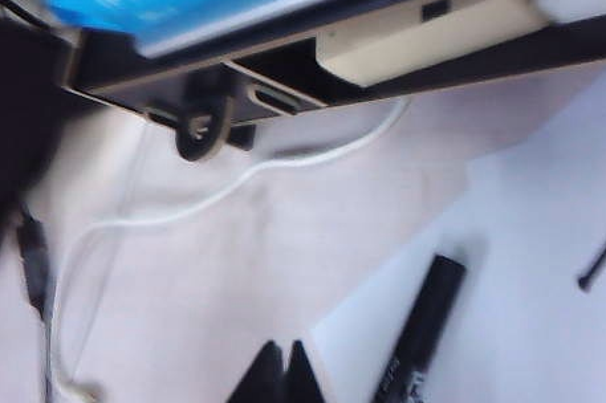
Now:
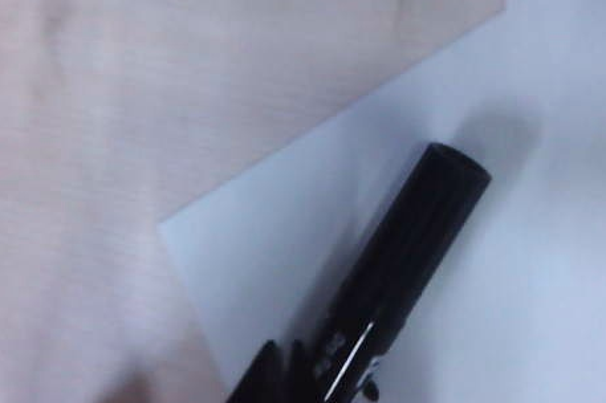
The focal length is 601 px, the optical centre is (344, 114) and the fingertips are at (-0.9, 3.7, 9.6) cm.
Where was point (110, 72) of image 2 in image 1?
[289, 246]
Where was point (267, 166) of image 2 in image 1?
[365, 285]
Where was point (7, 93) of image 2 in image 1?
[235, 266]
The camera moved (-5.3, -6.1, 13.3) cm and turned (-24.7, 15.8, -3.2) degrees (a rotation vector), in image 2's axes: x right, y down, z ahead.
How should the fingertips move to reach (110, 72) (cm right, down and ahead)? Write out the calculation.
Same point in image 1: (289, 246)
Lens distortion: small
Corrected for the turn = (289, 246) rotated by (24.7, -15.8, 3.2) degrees = (110, -27)
Parallax in y = -27 − 72 = -99 px
Pixels from centre = -27 − 114 = -141 px
Depth = (focal length × move down − pixels from centre × move ahead) / parallax = (601 × (-6.1) − (-141) × 13.3) / (-99) = (-3666.1 − (-1875.3)) / (-99) = -1790.8 / (-99) = 18.1 cm
Right of the camera = (x − centre x) × depth / focal length = (110 − 344) × 18.1 / 601 = -7.0 cm
Down from the camera = (y − centre y) × depth / focal length = (72 − 114) × 18.1 / 601 = -1.3 cm
Offset = (right, down, depth) − fingertips = (-7.0, -1.3, 18.1) − (-0.9, 3.7, 9.6) = (-6.1, -5.0, 8.5) cm
If I closed now, would that point be between the fingertips? no
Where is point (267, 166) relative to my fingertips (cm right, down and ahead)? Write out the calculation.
Same point in image 1: (365, 285)
Lens distortion: small
Corrected for the turn = (365, 285) rotated by (24.7, -15.8, 3.2) degrees = (193, 16)
Parallax in y = 16 − 166 = -150 px
Pixels from centre = 16 − 114 = -98 px
Depth = (focal length × move down − pixels from centre × move ahead) / parallax = (601 × (-6.1) − (-98) × 13.3) / (-150) = (-3666.1 − (-1303.4)) / (-150) = -2362.7 / (-150) = 15.8 cm
Right of the camera = (x − centre x) × depth / focal length = (267 − 344) × 15.8 / 601 = -2.0 cm
Down from the camera = (y − centre y) × depth / focal length = (166 − 114) × 15.8 / 601 = 1.4 cm
Offset = (right, down, depth) − fingertips = (-2.0, 1.4, 15.8) − (-0.9, 3.7, 9.6) = (-1.1, -2.3, 6.2) cm
If I closed now, would that point be between the fingertips? no
